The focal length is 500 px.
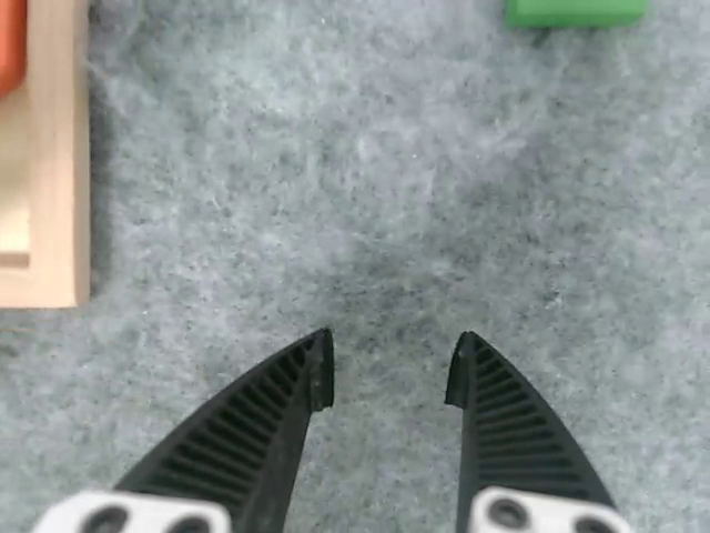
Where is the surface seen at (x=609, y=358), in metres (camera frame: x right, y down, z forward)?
(0.077, 0.029, 0.150)

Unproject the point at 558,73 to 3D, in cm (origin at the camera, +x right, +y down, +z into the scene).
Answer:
(5.9, -5.3, 14.4)

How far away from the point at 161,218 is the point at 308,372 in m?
0.060

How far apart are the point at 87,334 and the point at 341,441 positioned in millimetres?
76

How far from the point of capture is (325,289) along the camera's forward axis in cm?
14.2

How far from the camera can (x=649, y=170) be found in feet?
0.488

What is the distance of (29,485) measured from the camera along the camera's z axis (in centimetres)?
13.7

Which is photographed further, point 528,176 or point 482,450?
point 528,176

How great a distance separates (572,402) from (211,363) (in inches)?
4.17

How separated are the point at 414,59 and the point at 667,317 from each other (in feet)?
0.349

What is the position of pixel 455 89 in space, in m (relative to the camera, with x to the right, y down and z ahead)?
(0.030, -0.048, 0.141)

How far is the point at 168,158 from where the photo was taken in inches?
5.35

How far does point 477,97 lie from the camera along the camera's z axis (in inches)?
5.59

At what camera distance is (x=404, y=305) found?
14.4 cm

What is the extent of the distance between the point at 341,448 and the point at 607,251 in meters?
0.096

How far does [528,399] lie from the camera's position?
103 millimetres

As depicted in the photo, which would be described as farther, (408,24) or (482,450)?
(408,24)

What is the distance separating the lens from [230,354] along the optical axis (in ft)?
0.459

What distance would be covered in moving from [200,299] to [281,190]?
3.7cm

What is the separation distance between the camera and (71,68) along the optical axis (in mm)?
126
